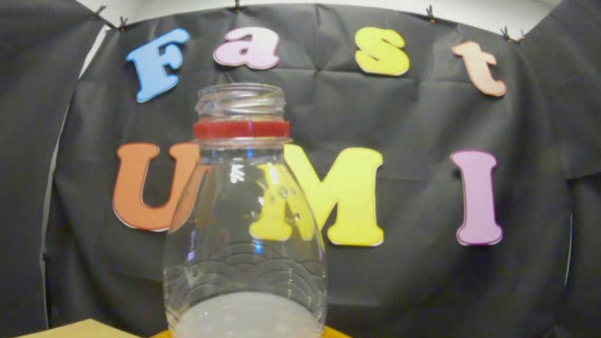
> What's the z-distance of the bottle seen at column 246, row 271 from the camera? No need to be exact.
About 9 centimetres
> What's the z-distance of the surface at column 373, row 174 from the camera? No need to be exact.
About 78 centimetres
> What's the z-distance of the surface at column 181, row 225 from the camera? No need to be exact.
About 9 centimetres
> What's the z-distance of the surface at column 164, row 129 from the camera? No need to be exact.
About 89 centimetres
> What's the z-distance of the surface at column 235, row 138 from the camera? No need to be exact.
About 10 centimetres
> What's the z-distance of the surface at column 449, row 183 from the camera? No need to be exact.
About 75 centimetres
